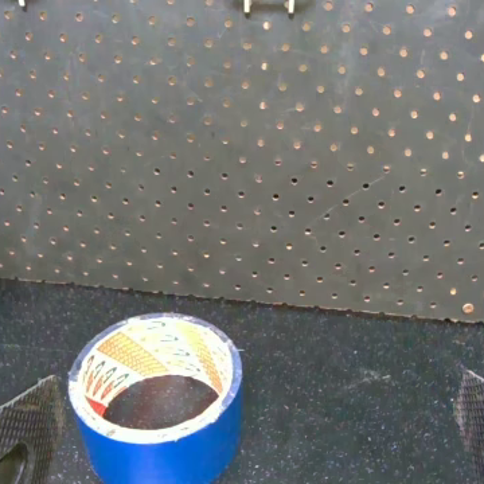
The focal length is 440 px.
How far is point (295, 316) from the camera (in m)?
0.35
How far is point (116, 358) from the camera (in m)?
0.27
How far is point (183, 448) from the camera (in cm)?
20.4
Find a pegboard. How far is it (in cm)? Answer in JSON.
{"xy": [379, 156], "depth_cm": 30.3}
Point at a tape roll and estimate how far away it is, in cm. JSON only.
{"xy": [156, 344], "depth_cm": 27.7}
